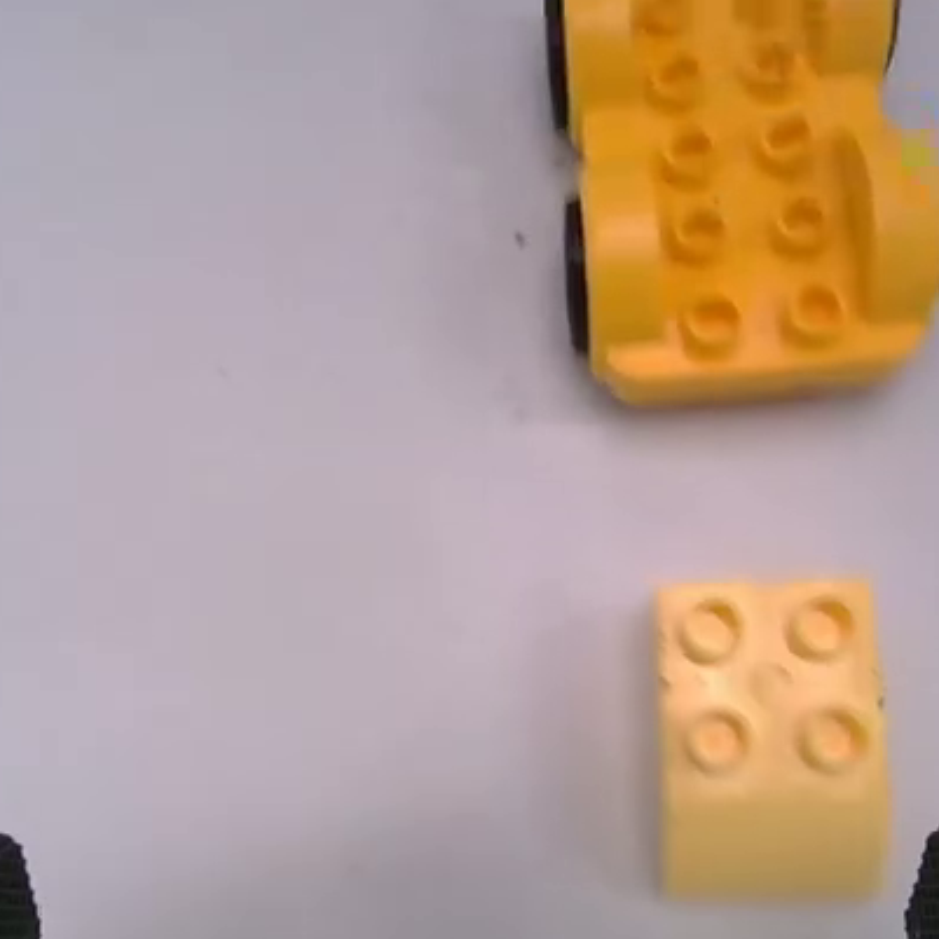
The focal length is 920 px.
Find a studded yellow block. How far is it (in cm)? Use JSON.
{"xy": [771, 691], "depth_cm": 13.3}
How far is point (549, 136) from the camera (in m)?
0.184
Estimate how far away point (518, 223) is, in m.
0.180
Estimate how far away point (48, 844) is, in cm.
16.0
